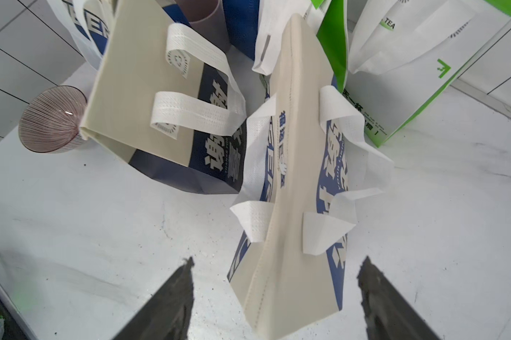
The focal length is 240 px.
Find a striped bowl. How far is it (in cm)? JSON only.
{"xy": [52, 119], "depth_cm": 43.3}
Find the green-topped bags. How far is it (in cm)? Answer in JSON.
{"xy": [428, 18], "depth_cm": 23.0}
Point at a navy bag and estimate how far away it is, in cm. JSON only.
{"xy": [150, 74], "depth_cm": 19.6}
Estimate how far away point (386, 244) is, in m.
0.367
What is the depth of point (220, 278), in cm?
36.3
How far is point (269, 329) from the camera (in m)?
0.125
